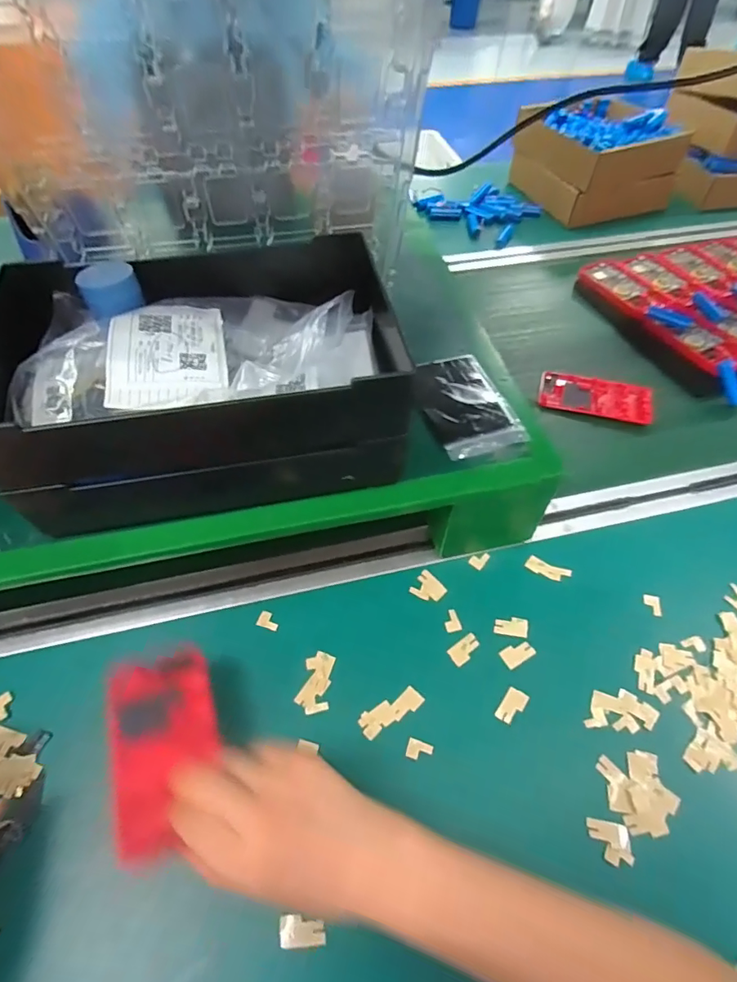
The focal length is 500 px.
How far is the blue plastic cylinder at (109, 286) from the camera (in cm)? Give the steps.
Endpoints: (81, 298), (137, 278)
Actual size ≈ 4.2 cm
Apparent size = √((137 - 81)² + (298 - 278)²) = 59 px
Depth = focal length × actual size / apparent size = 500 × 4.2 / 59 = 35.6 cm
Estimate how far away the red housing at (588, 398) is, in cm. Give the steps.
Endpoints: (538, 388), (653, 409)
Actual size ≈ 13.9 cm
Apparent size = √((653 - 538)² + (409 - 388)²) = 117 px
Depth = focal length × actual size / apparent size = 500 × 13.9 / 117 = 59.4 cm
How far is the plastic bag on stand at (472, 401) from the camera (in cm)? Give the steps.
Endpoints: (430, 362), (495, 454)
Actual size ≈ 9.6 cm
Apparent size = √((495 - 430)² + (454 - 362)²) = 113 px
Depth = focal length × actual size / apparent size = 500 × 9.6 / 113 = 42.5 cm
